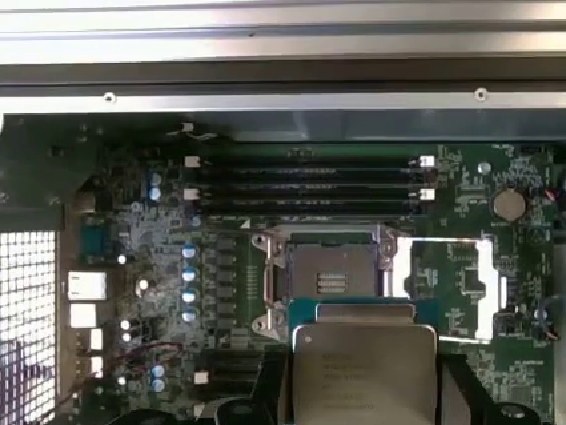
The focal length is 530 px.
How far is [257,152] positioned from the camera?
0.344m

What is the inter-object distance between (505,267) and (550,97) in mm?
170

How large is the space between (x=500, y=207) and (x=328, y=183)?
11.0 centimetres

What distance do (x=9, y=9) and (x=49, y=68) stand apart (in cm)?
23.4

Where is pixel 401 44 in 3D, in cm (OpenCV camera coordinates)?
(8.2, -11.6, 35.7)

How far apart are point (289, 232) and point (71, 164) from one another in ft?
0.439

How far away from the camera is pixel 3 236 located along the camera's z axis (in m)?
0.276

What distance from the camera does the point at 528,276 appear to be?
32.5cm

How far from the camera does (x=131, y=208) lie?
35.3 centimetres

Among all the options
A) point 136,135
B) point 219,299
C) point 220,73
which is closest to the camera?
point 220,73

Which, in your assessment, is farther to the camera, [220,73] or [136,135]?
[136,135]

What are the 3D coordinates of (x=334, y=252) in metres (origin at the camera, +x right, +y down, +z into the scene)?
(0.034, 0.026, 0.336)

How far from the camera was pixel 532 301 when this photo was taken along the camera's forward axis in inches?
12.80

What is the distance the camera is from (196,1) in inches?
14.70

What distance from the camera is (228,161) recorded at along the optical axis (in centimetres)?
34.6

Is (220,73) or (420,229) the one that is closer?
(220,73)

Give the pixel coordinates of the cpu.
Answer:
(365, 383)

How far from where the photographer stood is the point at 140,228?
1.156ft
